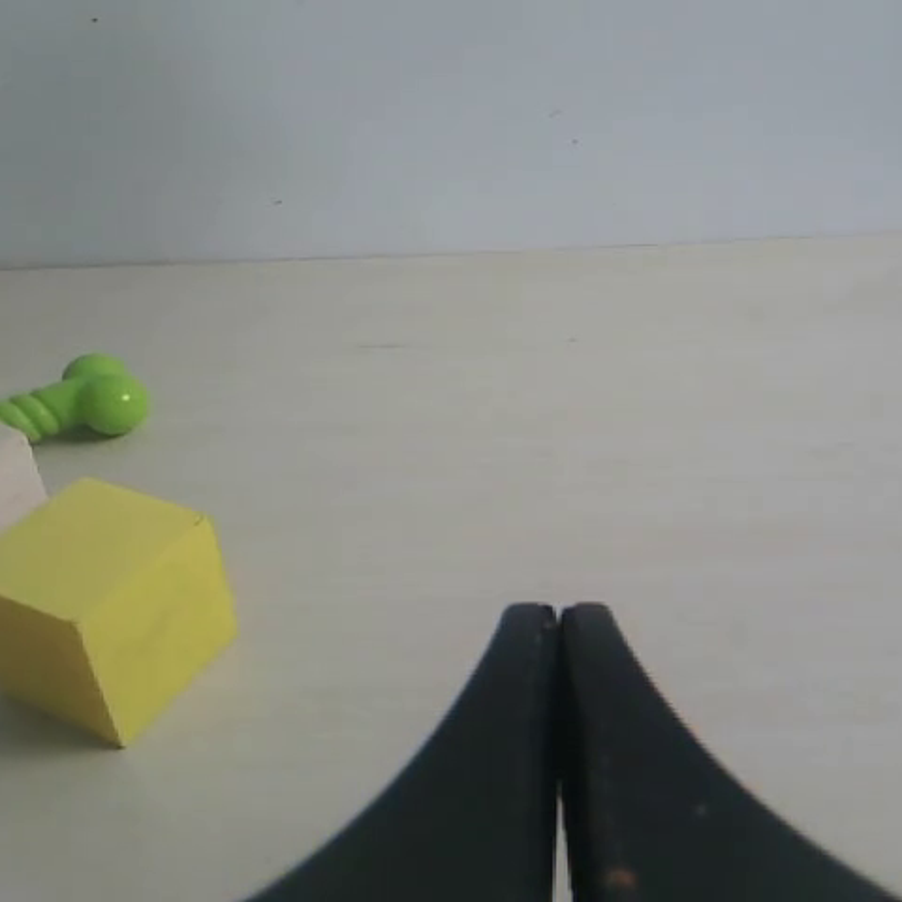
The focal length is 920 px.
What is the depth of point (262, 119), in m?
0.638
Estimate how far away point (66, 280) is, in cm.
66.6
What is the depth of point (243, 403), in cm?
52.2
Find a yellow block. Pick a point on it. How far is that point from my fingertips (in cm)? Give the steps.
Where the fingertips would meet: pixel (561, 674), depth ≈ 12.0 cm
Yellow block: pixel (94, 606), depth ≈ 29.8 cm
Forward = object depth - fingertip depth = 29.8 - 12.0 = 17.8 cm
Right of the fingertips ≈ -14.7 cm
Down from the fingertips ≈ 2.8 cm
Total distance = sqrt(forward^2 + right^2 + down^2) = sqrt(17.8^2 + (-14.7)^2 + 2.8^2) = 23.3 cm
